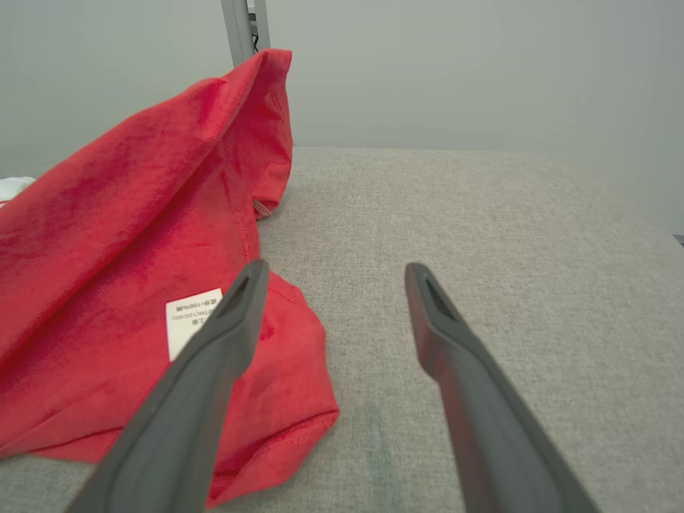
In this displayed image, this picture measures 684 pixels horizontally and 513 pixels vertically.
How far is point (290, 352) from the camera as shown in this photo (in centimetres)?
15.0

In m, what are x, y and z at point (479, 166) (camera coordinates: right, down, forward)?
(0.131, -0.086, 0.330)

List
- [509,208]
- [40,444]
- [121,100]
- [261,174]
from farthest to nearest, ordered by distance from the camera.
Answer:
[121,100]
[509,208]
[261,174]
[40,444]

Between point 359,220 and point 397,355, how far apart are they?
112mm

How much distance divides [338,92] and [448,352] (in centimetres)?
58.0

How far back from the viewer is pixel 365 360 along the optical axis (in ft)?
0.581

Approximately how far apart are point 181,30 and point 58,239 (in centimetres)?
52.2

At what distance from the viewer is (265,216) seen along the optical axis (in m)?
0.259

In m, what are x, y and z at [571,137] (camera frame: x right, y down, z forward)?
(0.394, -0.204, 0.589)

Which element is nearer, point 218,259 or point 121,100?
point 218,259

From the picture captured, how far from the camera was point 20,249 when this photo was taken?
0.145m

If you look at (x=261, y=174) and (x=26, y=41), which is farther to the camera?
(x=26, y=41)

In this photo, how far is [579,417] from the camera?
0.524 ft

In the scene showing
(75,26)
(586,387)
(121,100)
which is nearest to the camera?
(586,387)

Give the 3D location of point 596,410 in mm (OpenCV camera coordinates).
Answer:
(121, 73, 162)

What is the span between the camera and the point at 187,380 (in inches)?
2.59

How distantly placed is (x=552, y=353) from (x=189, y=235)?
19.9 cm

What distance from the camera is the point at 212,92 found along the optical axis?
183 millimetres

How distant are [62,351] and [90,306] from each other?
0.022 metres

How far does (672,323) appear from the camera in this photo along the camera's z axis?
198mm

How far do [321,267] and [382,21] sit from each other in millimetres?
455

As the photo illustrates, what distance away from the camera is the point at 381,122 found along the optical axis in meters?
0.605

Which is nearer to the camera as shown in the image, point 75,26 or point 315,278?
point 315,278
